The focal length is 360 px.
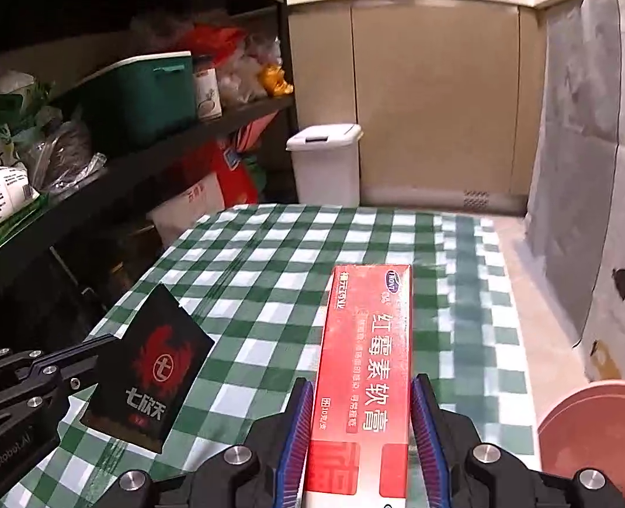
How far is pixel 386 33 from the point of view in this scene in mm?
991

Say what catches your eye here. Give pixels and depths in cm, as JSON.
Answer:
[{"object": "packet", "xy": [150, 367], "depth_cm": 17.8}, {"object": "box", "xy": [367, 385], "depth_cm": 11.3}]

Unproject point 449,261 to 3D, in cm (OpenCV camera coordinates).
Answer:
(16.4, 0.7, 40.9)

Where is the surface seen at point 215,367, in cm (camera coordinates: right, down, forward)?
(-9.1, 10.0, 30.9)

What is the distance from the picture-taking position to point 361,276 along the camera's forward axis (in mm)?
145

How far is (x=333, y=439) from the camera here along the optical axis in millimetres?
104

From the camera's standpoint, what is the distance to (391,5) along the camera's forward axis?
0.936 metres

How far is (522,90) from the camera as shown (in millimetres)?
945

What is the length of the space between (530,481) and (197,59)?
32.37 inches

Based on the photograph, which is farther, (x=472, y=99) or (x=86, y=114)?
(x=472, y=99)

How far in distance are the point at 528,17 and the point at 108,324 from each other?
132.6 cm

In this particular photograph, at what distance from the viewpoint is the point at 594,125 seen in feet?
1.713

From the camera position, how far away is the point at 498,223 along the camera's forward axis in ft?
3.799

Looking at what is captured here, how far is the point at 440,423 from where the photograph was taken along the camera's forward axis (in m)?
0.083

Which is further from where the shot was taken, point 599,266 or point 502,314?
point 599,266

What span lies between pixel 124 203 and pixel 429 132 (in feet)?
3.119

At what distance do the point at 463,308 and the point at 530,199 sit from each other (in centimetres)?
90.0

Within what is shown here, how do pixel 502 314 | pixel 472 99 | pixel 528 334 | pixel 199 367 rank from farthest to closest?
pixel 472 99, pixel 528 334, pixel 502 314, pixel 199 367
